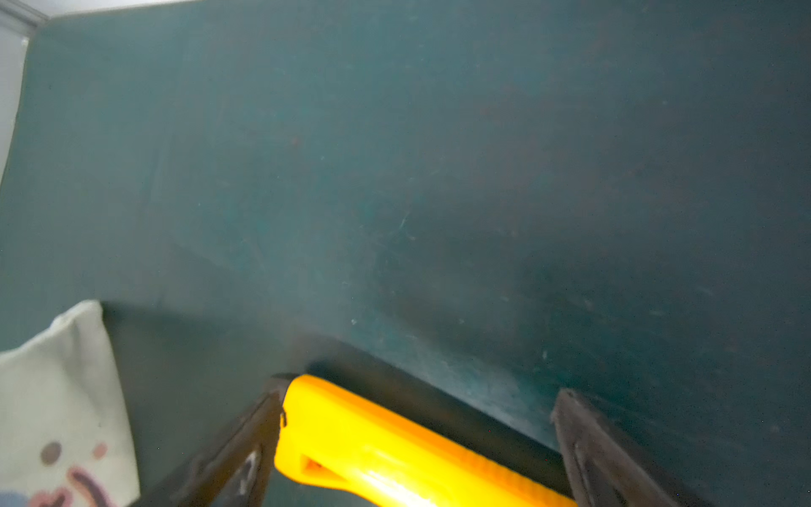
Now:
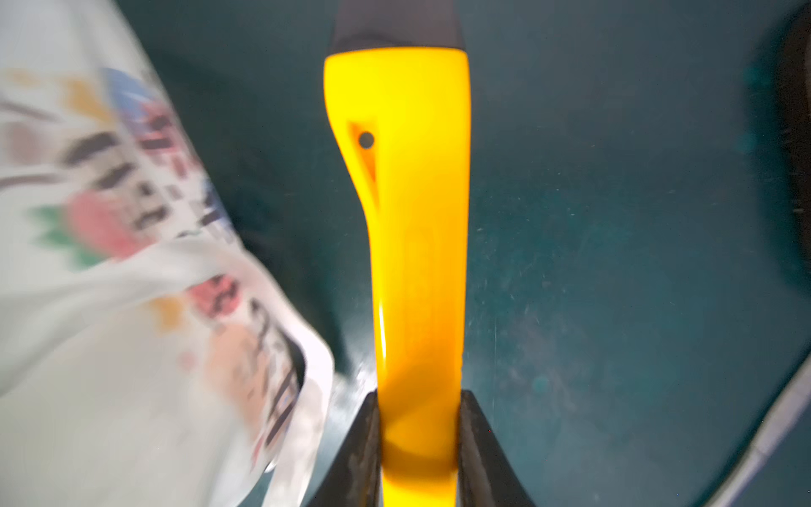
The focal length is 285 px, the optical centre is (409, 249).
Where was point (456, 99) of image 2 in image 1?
moved
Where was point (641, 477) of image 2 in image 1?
out of view
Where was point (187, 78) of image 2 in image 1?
[151, 370]
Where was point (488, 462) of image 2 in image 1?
on the gripper
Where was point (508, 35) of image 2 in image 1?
[523, 372]
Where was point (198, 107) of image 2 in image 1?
[154, 406]
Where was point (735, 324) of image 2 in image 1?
out of view
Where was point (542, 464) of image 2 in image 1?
out of view
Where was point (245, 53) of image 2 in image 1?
[194, 350]
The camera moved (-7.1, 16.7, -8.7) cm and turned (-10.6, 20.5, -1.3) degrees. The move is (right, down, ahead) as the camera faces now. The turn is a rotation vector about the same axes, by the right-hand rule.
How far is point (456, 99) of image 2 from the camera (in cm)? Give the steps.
Match in image 1: it moved, so can't triangulate
Depth ≈ 7.0 cm
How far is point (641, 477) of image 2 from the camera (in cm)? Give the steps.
Match in image 1: out of view, so can't triangulate
Depth ≈ 21.9 cm
